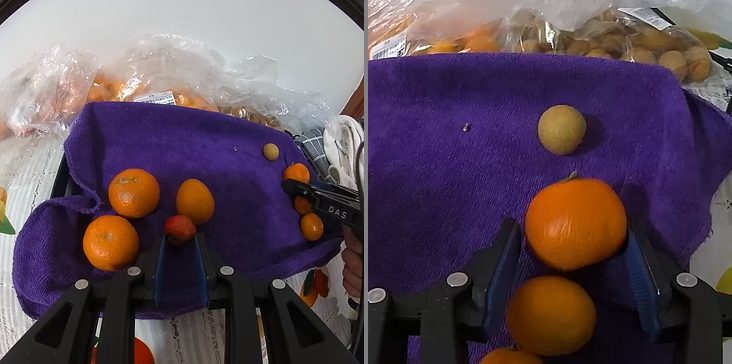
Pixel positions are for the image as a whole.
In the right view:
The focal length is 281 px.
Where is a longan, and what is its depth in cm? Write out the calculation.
Position in the image: (561, 129)
Endpoints: (550, 151), (572, 107)
Size in pixels = √((572 - 550)² + (151 - 107)²) = 49 px
Real size ≈ 2.7 cm
Distance from the camera = focal length × real size / size in pixels = 281 × 2.7 / 49 = 15.5 cm
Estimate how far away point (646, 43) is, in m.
0.183
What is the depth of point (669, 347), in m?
0.094
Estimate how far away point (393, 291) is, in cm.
11.5
